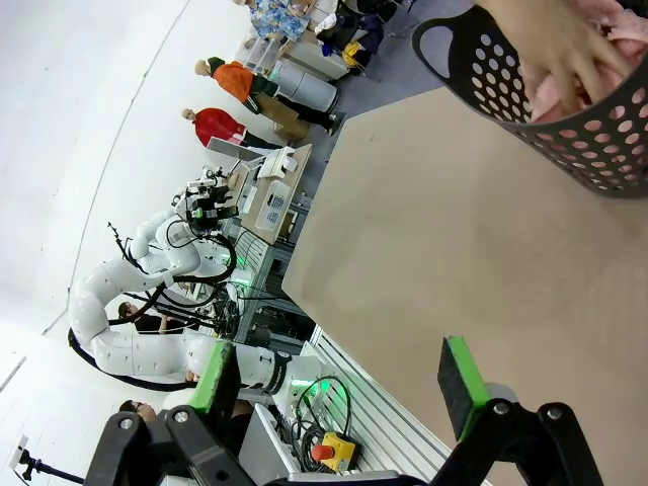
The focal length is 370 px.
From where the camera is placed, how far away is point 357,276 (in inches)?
30.66

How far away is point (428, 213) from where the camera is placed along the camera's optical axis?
639 millimetres

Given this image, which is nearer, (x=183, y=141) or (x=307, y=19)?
(x=307, y=19)

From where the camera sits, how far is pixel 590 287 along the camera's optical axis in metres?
0.329

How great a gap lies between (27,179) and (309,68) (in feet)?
11.006

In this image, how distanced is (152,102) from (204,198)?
10.268 ft

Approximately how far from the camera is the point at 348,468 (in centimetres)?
76.8

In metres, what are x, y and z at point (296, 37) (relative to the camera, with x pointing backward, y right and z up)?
(-3.213, -0.293, 2.107)

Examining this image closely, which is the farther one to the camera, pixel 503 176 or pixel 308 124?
pixel 308 124

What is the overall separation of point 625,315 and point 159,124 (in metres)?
4.051

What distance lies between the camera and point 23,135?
9.438 feet

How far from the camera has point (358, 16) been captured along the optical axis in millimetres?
3031

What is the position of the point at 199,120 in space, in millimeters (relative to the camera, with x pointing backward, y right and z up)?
(-3388, -1265, 1302)

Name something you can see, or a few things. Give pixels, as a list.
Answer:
- towel [620,22]

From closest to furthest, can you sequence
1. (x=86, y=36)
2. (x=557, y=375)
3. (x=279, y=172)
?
(x=557, y=375) < (x=279, y=172) < (x=86, y=36)

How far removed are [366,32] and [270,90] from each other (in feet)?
3.629

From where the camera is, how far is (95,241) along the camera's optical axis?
11.358 ft

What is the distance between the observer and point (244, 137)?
354.3cm
